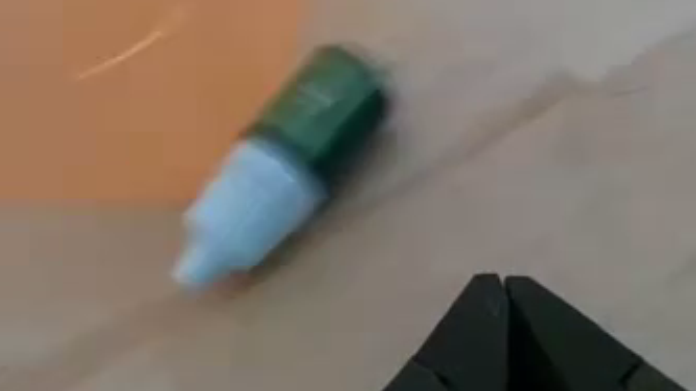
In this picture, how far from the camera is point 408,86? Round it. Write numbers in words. Fourteen centimetres
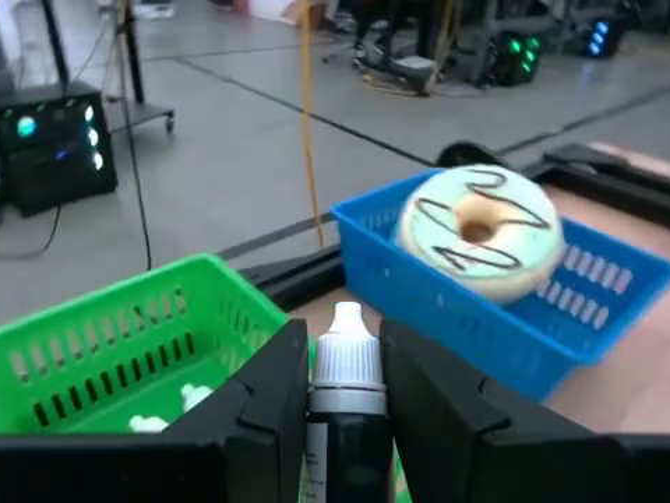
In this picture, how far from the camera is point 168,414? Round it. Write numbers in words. Twenty centimetres
